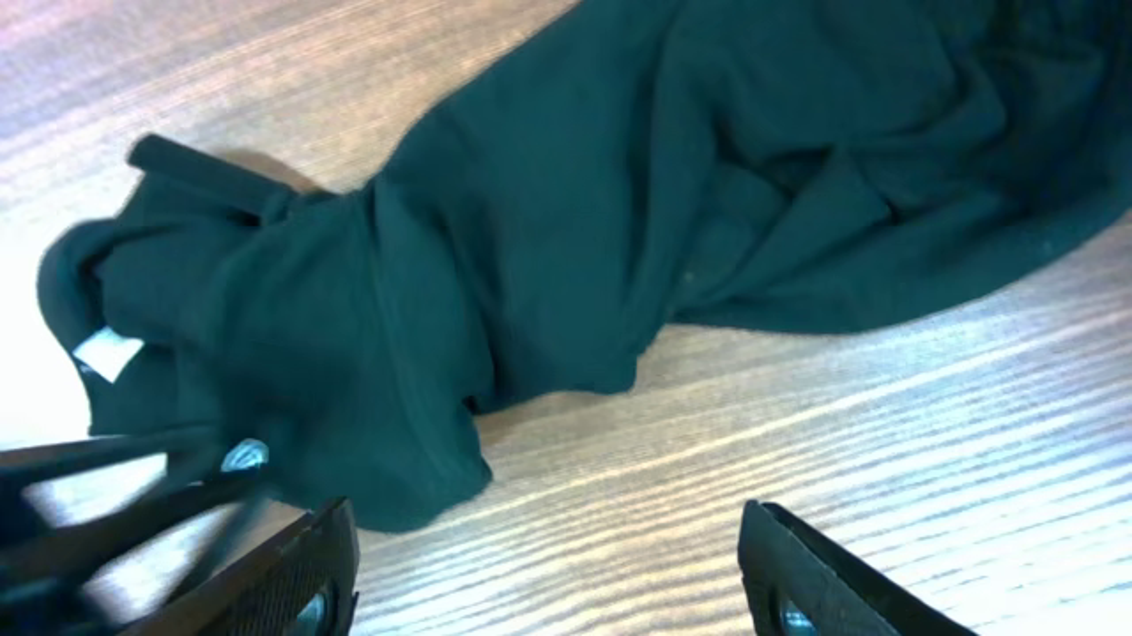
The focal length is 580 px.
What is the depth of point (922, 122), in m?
0.24
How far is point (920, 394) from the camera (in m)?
0.25
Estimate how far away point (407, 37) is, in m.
0.30
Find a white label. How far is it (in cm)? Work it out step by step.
Location: (108, 350)
Edge pixels: (90, 336), (126, 362)
Span in the image = sqrt((126 - 90)^2 + (362 - 336)^2) = 44 px
Physical span ≈ 1.9 cm
Depth = focal length * physical span / span in the image = 580 * 1.9 / 44 = 25.0 cm
